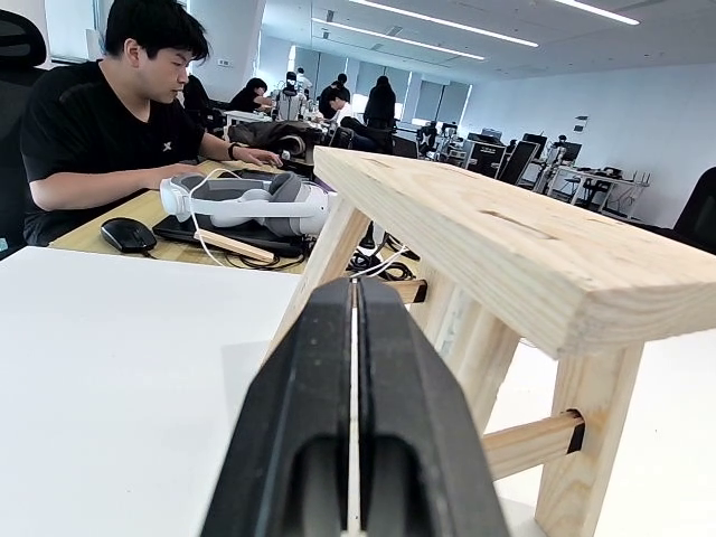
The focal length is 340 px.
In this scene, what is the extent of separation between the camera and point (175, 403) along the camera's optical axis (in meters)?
0.30

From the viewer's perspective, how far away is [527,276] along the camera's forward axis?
0.325ft

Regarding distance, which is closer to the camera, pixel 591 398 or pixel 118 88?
pixel 591 398

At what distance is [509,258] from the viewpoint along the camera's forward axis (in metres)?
0.10

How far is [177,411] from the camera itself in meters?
0.29

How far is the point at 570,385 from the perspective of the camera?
212 mm

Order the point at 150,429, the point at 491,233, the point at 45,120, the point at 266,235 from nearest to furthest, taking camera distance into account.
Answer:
1. the point at 491,233
2. the point at 150,429
3. the point at 266,235
4. the point at 45,120

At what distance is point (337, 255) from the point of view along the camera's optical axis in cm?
24.4

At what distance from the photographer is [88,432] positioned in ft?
0.85

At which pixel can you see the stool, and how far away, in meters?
[503, 252], 0.104 meters

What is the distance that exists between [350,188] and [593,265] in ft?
0.44

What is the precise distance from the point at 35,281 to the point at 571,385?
56.9cm

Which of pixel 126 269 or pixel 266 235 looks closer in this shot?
pixel 126 269

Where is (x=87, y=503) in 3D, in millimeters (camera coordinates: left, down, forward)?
(173, 147, 217)

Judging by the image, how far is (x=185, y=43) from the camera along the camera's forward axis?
879 millimetres

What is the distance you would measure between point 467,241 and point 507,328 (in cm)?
4.3

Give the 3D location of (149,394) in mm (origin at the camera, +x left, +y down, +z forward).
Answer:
(183, 104, 302)

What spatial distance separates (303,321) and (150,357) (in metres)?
0.34
